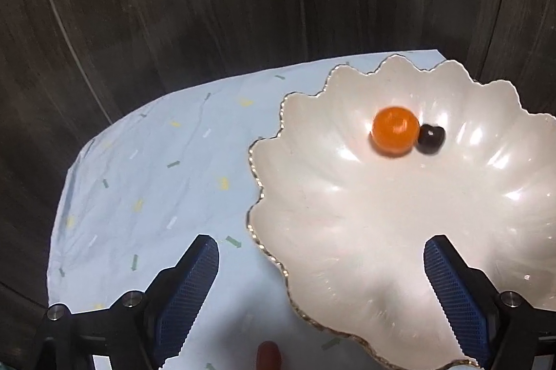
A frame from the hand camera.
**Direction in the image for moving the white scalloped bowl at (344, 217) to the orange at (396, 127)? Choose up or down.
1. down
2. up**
2.

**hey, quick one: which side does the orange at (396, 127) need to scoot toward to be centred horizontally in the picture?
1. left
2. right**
1.

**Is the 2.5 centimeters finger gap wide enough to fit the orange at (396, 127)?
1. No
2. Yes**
1.

